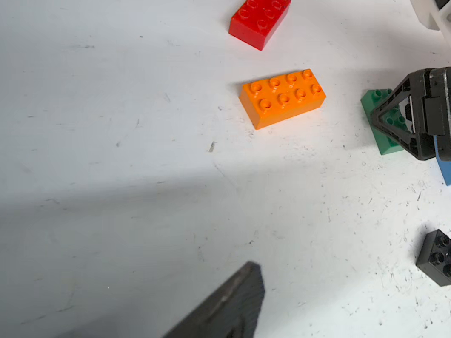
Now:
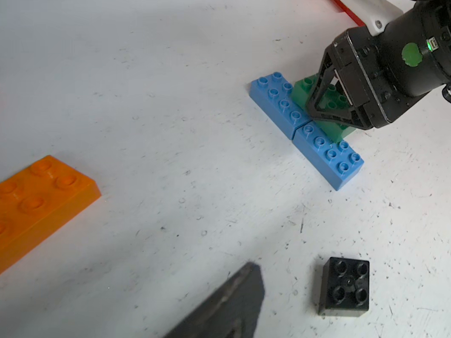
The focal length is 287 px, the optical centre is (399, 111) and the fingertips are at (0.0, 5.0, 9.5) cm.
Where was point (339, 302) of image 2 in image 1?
[439, 264]
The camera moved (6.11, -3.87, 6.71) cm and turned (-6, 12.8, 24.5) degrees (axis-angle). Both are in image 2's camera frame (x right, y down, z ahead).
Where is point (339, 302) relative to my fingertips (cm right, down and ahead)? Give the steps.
Match in image 1: (439, 264)
Lens distortion: small
With the camera's turn undone = (439, 264) rotated by (6, -12.8, -24.5) degrees = (426, 210)
Shift in y = 210 − 302 = -92 px
Pixels from centre = 210 − 111 = 99 px
Depth = (focal length × move down − pixels from centre × move ahead) ÷ shift = (287 × (-3.87) − 99 × 6.71) ÷ (-92) = (-1110.69 − 664.29) ÷ (-92) = -1774.98 ÷ (-92) = 19.3 cm
Right of the camera ≈ -4.0 cm
Down from the camera ≈ 12.1 cm
Offset = (right, down, depth) − fingertips = (-4.0, 12.1, 19.3) − (0.0, 5.0, 9.5) = (-4.0, 7.1, 9.8) cm
Between the fingers? no
